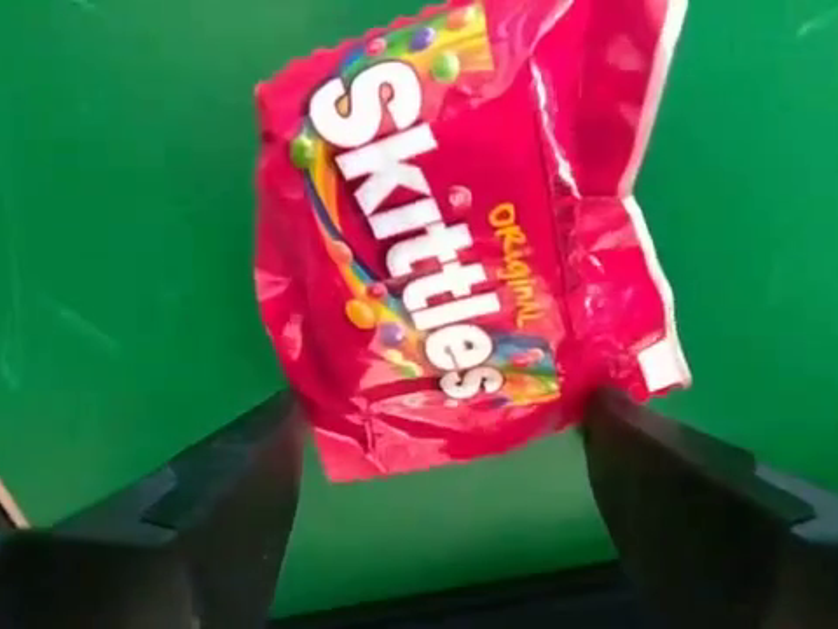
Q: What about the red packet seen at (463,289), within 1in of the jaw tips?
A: No.
